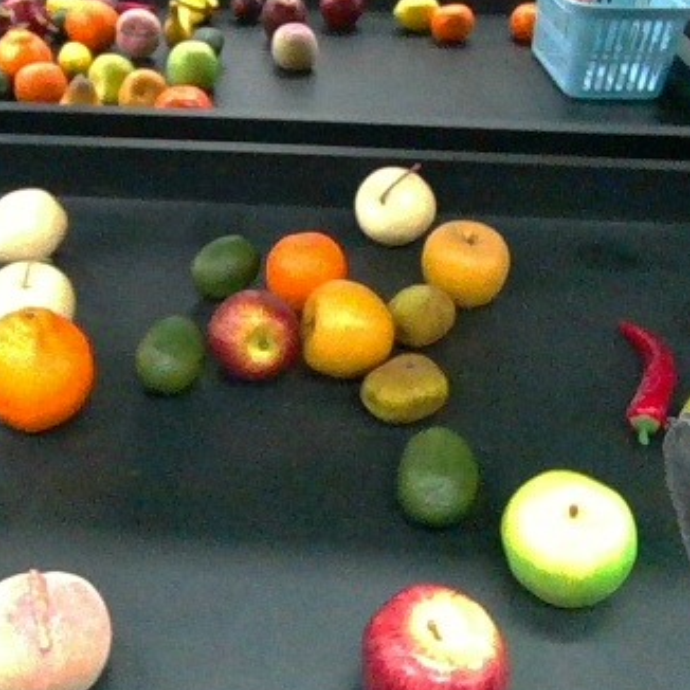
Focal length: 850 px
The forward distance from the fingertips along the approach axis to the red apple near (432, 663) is 21 cm.
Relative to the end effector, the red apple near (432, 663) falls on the right.
